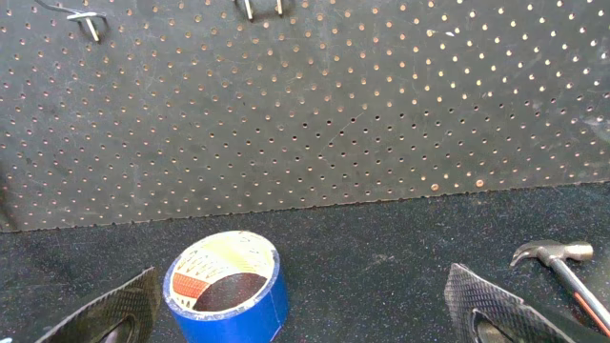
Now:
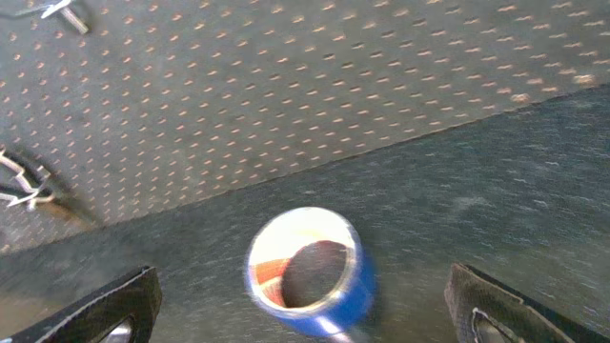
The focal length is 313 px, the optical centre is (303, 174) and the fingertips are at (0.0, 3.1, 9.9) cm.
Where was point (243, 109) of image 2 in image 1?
[209, 140]
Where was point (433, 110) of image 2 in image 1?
[367, 182]
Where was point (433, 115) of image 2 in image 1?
[366, 186]
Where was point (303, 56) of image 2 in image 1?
[271, 109]
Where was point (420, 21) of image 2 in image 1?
[364, 106]
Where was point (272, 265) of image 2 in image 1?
[192, 284]
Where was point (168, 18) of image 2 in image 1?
[171, 50]
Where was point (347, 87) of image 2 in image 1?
[302, 143]
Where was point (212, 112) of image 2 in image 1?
[180, 137]
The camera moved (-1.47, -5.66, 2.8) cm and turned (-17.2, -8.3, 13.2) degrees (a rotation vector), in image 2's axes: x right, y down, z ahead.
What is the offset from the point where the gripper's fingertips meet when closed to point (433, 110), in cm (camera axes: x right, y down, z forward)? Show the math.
Same point in image 1: (367, 182)
Lens distortion: small
Corrected for the turn = (367, 182) rotated by (17.2, 8.3, -13.2) degrees = (409, 63)
Shift in y = 63 - 110 = -47 px
Pixels from centre = 63 - 174 = -111 px
Depth = (focal length * move down - pixels from centre * move ahead) / shift = (313 * (-5.66) - (-111) * 2.8) / (-47) = (-1771.58 - (-310.8)) / (-47) = -1460.78 / (-47) = 31.1 cm
Right of the camera = (x - centre x) * depth / focal length = (433 - 303) * 31.1 / 313 = 12.9 cm
Down from the camera = (y - centre y) * depth / focal length = (110 - 174) * 31.1 / 313 = -6.4 cm
Offset = (right, down, depth) - fingertips = (12.9, -6.4, 31.1) - (0.0, 3.1, 9.9) = (12.9, -9.5, 21.2) cm
Is that point where the fingertips would close? no
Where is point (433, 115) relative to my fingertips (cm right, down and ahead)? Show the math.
Same point in image 1: (366, 186)
Lens distortion: small
Corrected for the turn = (366, 186) rotated by (17.2, 8.3, -13.2) degrees = (408, 67)
Shift in y = 67 - 115 = -48 px
Pixels from centre = 67 - 174 = -107 px
Depth = (focal length * move down - pixels from centre * move ahead) / shift = (313 * (-5.66) - (-107) * 2.8) / (-48) = (-1771.58 - (-299.6)) / (-48) = -1471.98 / (-48) = 30.7 cm
Right of the camera = (x - centre x) * depth / focal length = (433 - 303) * 30.7 / 313 = 12.8 cm
Down from the camera = (y - centre y) * depth / focal length = (115 - 174) * 30.7 / 313 = -5.8 cm
Offset = (right, down, depth) - fingertips = (12.8, -5.8, 30.7) - (0.0, 3.1, 9.9) = (12.8, -8.9, 20.8) cm
Is that point where the fingertips would close? no
